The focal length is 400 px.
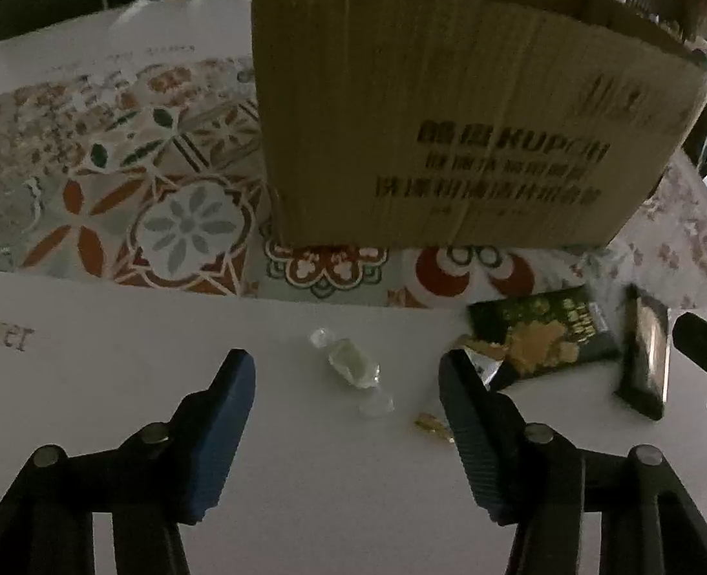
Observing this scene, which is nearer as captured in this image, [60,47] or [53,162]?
[53,162]

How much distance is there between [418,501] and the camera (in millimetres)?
160

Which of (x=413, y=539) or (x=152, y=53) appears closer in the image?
(x=413, y=539)

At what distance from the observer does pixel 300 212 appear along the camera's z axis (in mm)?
197

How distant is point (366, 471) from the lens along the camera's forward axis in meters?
0.167

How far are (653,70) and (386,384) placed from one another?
0.644ft

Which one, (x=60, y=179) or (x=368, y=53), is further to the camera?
(x=60, y=179)

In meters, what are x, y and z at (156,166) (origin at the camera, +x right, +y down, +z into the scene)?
(-0.148, -0.089, 0.263)

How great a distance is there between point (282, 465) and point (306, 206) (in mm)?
125

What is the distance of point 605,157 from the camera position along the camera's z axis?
0.546 feet

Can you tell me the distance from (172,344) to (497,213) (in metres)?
0.188

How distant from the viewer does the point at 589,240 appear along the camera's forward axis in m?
0.231

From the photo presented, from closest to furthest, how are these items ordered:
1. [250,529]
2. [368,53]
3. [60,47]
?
[368,53] → [250,529] → [60,47]

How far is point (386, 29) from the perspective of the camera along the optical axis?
0.375 feet

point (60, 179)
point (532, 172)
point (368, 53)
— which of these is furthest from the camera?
point (60, 179)

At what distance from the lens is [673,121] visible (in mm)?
141

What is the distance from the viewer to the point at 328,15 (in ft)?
0.357

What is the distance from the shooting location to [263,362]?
192mm

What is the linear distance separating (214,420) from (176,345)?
12.4 centimetres

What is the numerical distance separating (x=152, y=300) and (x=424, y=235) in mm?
159

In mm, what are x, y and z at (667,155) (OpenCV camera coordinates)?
(177, -69, 162)

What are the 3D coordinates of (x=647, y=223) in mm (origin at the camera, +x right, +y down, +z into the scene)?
(246, -48, 263)

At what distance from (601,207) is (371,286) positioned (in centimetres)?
14.8
